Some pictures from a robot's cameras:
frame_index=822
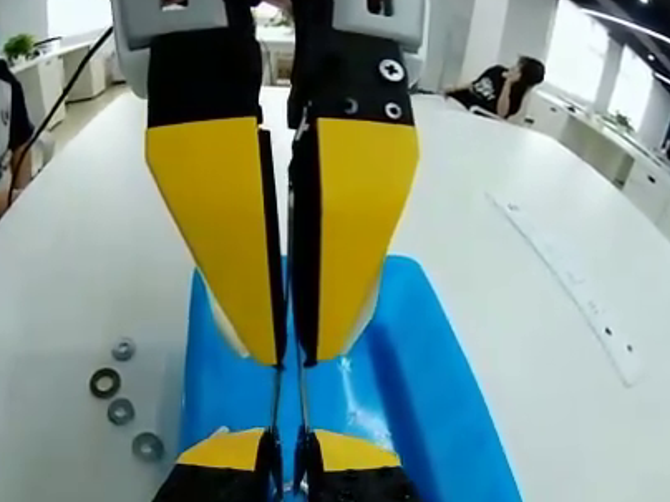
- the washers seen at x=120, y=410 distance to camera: 6 in
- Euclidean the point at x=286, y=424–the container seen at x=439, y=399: 3 in
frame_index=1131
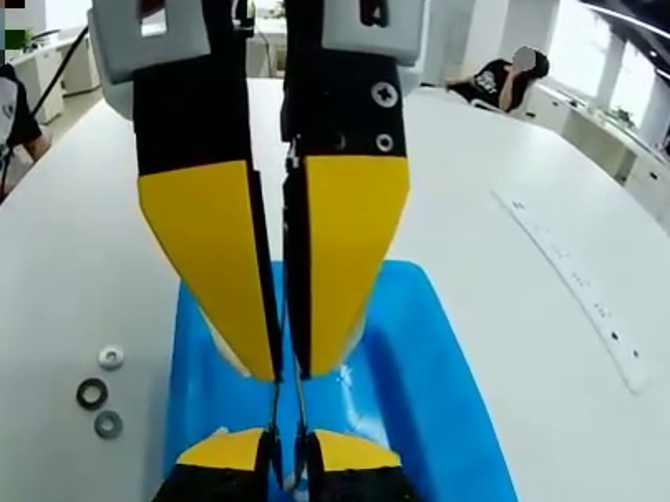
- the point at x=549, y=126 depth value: 101 in
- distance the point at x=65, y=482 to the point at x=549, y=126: 136 in
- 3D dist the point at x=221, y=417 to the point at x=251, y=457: 3 in
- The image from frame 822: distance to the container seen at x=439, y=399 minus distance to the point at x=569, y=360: -3 in
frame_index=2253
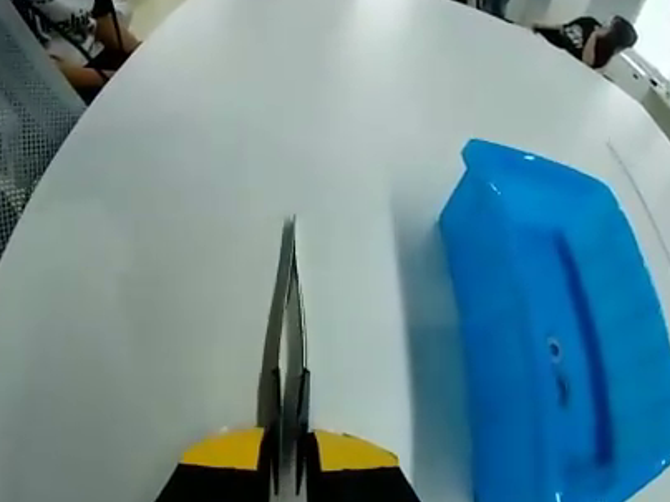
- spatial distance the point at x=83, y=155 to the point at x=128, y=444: 7 in
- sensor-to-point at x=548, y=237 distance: 8 in
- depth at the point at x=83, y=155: 7 in
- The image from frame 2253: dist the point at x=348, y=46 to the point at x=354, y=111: 5 in
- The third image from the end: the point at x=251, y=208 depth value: 2 in
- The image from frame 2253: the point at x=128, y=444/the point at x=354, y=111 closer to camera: the point at x=128, y=444
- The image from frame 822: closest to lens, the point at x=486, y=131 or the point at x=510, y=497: the point at x=510, y=497
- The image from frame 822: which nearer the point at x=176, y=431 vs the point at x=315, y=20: the point at x=315, y=20
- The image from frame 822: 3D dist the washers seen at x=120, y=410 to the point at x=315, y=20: 7 in
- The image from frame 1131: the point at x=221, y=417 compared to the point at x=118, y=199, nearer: the point at x=221, y=417
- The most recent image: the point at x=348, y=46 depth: 12 in
